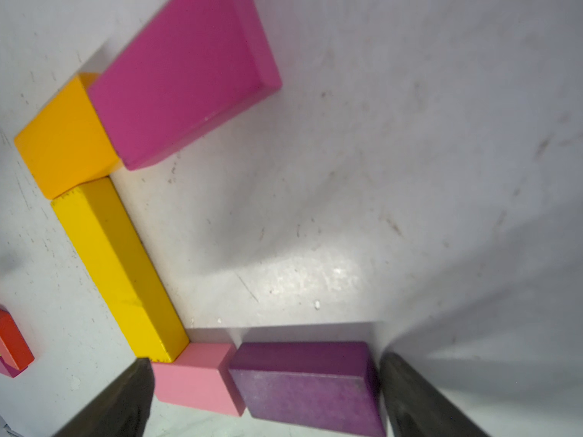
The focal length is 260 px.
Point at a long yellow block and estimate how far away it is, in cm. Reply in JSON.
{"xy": [89, 210], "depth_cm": 11.1}
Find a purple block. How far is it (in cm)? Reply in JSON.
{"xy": [309, 384], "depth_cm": 9.7}
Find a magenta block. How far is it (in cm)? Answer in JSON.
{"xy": [194, 70], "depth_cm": 6.9}
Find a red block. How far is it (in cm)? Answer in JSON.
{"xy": [3, 331], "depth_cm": 25.1}
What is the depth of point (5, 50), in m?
0.119
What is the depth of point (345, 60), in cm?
6.7
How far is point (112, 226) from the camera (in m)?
0.117
